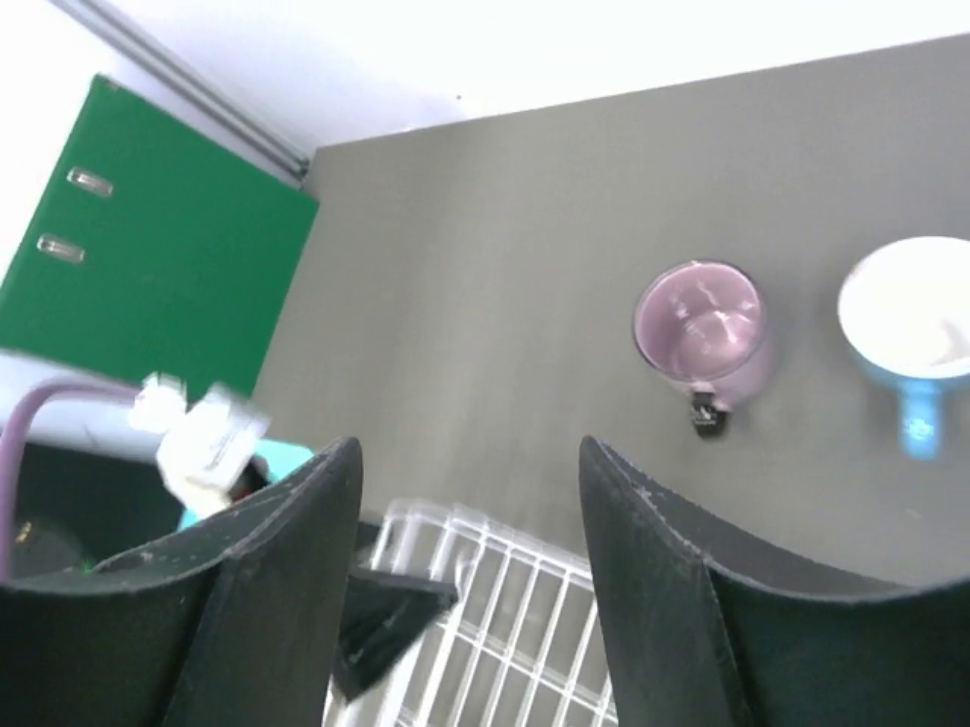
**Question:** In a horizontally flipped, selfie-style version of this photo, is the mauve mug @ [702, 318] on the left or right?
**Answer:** Left.

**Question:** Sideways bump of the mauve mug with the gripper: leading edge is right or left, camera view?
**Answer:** Right.

